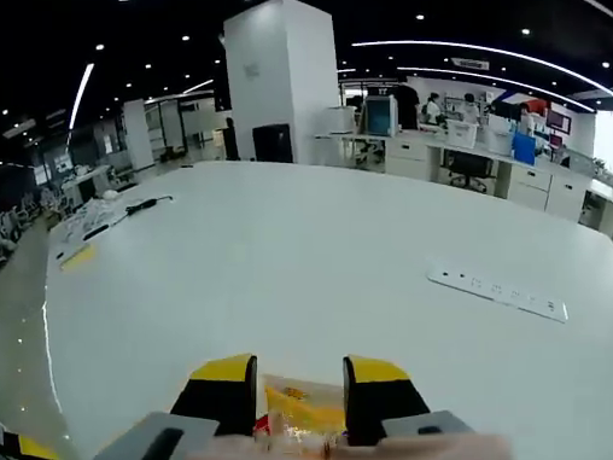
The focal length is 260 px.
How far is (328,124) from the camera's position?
2.58 m

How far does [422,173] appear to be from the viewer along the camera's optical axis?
2.12 metres

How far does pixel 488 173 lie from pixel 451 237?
282.8 centimetres

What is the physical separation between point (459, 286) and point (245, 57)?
3299mm

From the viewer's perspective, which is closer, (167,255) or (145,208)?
(167,255)

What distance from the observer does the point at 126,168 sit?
588.0 cm

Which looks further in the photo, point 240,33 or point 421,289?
point 240,33

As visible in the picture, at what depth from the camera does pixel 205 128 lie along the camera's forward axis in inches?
264.00

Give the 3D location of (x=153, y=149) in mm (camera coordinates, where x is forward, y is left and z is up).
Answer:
(6462, 4571, 2525)

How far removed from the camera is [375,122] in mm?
2215

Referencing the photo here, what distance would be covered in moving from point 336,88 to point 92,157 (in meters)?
6.53

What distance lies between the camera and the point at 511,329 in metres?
0.27

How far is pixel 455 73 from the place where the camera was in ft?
16.93

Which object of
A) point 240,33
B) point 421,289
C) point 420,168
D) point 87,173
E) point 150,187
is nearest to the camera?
point 421,289

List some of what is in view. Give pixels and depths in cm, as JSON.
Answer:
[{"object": "white power strip", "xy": [498, 292], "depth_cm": 33.8}]

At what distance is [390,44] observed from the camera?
404.6cm

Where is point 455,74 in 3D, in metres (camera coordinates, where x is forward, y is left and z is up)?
(5.313, -4.201, 4.471)

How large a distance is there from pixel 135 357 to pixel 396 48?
6723 mm
